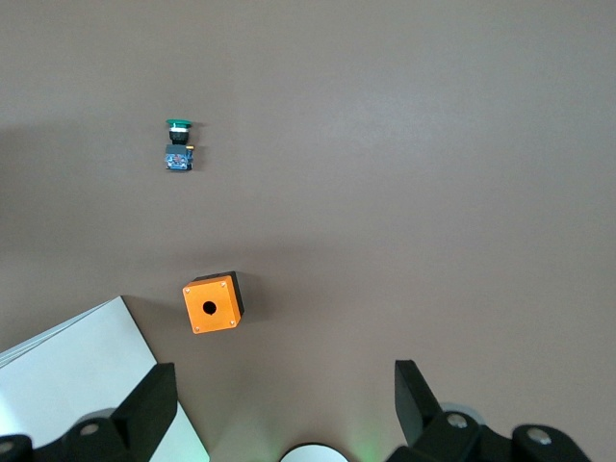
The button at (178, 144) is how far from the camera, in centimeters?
58.2 cm
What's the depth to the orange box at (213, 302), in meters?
0.583 m
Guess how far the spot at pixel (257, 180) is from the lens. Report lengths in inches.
24.2 in
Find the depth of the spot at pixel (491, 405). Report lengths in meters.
0.660 m
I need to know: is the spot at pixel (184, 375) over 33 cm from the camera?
yep
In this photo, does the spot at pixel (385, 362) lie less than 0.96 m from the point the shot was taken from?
yep
